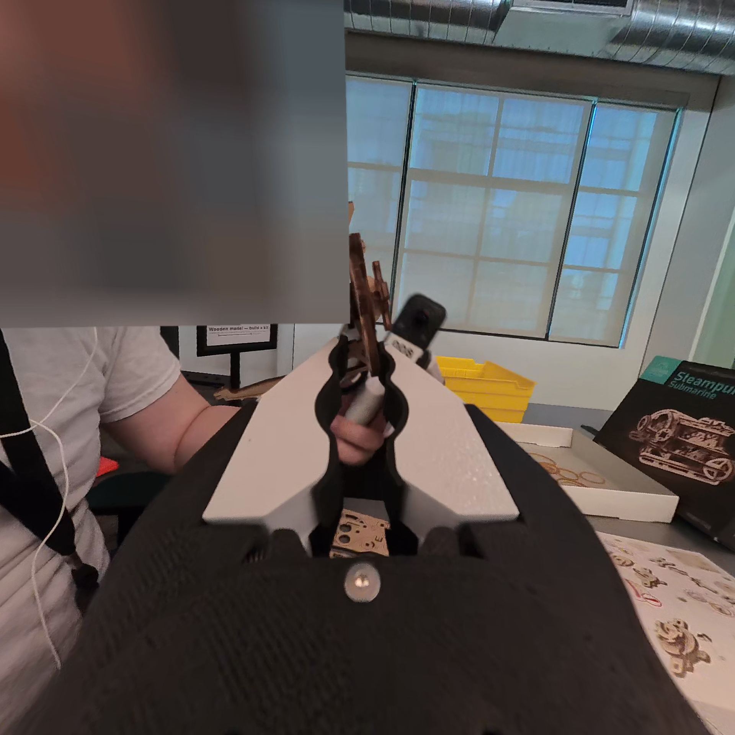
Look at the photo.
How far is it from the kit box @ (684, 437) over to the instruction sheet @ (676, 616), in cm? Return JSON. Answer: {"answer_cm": 23.7}
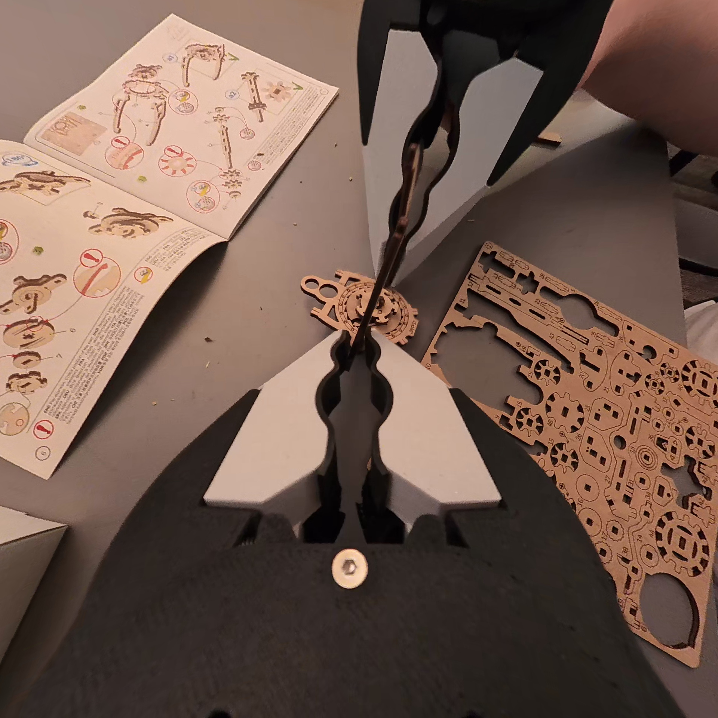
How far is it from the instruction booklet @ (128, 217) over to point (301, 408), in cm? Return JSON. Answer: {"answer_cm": 16.2}
